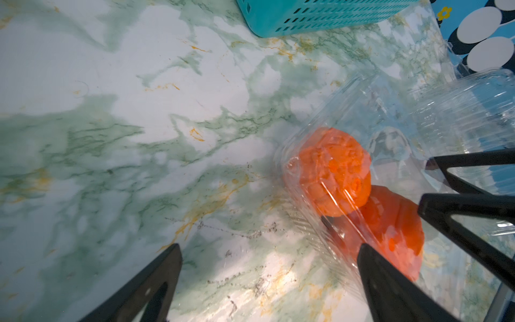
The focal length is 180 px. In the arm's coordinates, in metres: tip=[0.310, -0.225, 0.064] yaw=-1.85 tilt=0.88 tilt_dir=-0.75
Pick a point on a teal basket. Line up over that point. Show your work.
Teal basket: at (274, 18)
Spot straight below the gripper: (233, 239)
Offset right in the picture ≈ 0.015 m
Offset up in the picture ≈ 0.174 m
Picture right, in the arm's axes = (cos(yaw), sin(yaw)) = (cos(-1.85), sin(-1.85)) = (-0.276, -0.961)
Picture up, in the arm's axes = (-sin(yaw), cos(yaw)) = (0.961, -0.276)
Move = offset right × picture right + offset up × picture up = 0.015 × (-0.276, -0.961) + 0.174 × (0.961, -0.276) = (0.163, -0.062) m
Target = tip + move = (0.310, -0.225) + (0.163, -0.062) = (0.473, -0.287) m
Distance to move = √(0.163² + (-0.062)²) = 0.174 m
Lined up before the move (within 0.02 m)? 0.174 ≥ 0.02, so no
